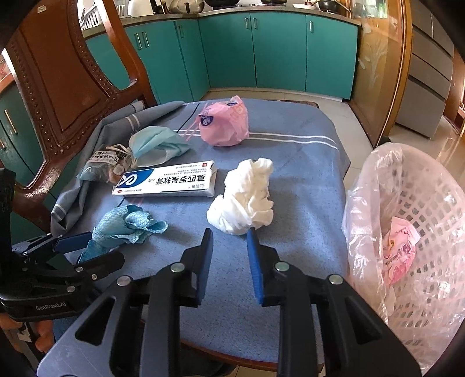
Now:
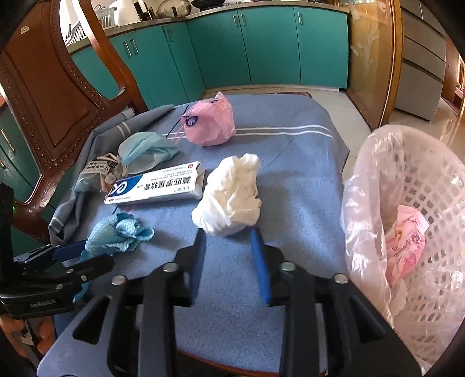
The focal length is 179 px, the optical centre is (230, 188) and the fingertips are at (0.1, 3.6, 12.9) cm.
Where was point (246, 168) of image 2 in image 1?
[260, 171]
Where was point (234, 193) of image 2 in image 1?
[253, 195]
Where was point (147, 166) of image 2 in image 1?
[157, 160]
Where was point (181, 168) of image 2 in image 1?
[195, 165]
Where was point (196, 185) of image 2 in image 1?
[210, 183]
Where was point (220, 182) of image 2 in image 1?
[240, 184]
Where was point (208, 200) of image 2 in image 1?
[230, 201]
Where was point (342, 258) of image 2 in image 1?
[342, 259]
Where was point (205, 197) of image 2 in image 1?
[226, 197]
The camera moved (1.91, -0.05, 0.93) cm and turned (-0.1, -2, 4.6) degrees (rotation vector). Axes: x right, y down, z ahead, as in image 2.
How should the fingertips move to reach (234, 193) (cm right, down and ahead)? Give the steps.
Match in image 1: (253, 195)
Lens distortion: small
With the camera's turn undone = (253, 195) rotated by (0.1, 2, -4.6) degrees = (260, 193)
Parallax in x = 260 - 234 = 26 px
Pixels from centre = 260 - 230 = 30 px
Depth = (focal length * move right - pixels from centre * move ahead) / parallax = (179 * 1.91 - 30 * 0.93) / 26 = (341.89 - 27.9) / 26 = 313.99 / 26 = 12.1 cm
Right of the camera = (x - centre x) * depth / focal length = (234 - 230) * 12.1 / 179 = 0.3 cm
Down from the camera = (y - centre y) * depth / focal length = (193 - 188) * 12.1 / 179 = 0.3 cm
Offset = (right, down, depth) - fingertips = (0.3, 0.3, 12.1) - (0.1, 3.6, 12.9) = (0.2, -3.3, -0.8) cm
If I closed now, would that point be between the fingertips? no
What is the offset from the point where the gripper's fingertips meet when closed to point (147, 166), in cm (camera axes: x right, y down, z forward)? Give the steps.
Match in image 1: (157, 160)
Lens distortion: too large to triangulate
Depth by eye ≈ 22.6 cm
Right of the camera ≈ -11.4 cm
Down from the camera ≈ -3.1 cm
Offset = (right, down, depth) - fingertips = (-11.4, -3.1, 22.6) - (0.1, 3.6, 12.9) = (-11.5, -6.7, 9.7) cm
If I closed now, would that point be between the fingertips? no
